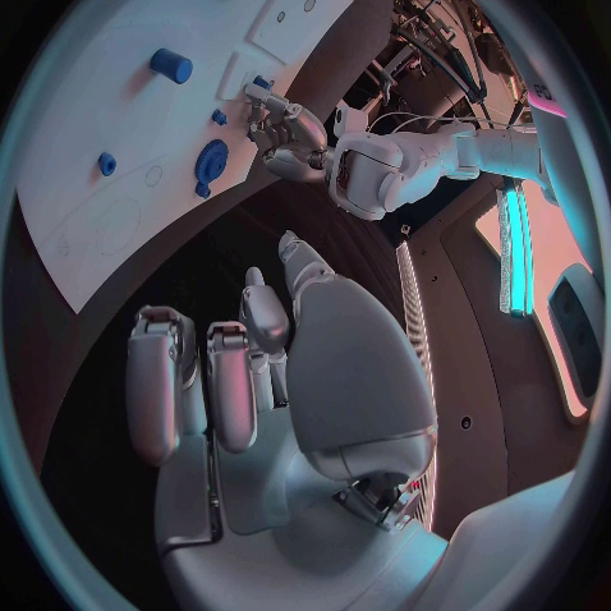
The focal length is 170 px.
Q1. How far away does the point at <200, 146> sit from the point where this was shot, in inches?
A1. Around 6.8 inches.

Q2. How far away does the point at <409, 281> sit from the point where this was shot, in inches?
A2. Around 83.0 inches.

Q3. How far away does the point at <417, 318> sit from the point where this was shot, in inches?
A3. Around 67.7 inches.

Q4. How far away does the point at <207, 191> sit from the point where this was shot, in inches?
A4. Around 9.4 inches.

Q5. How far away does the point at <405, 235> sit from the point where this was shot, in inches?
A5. Around 100.8 inches.

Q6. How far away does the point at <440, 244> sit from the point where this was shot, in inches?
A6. Around 74.9 inches.

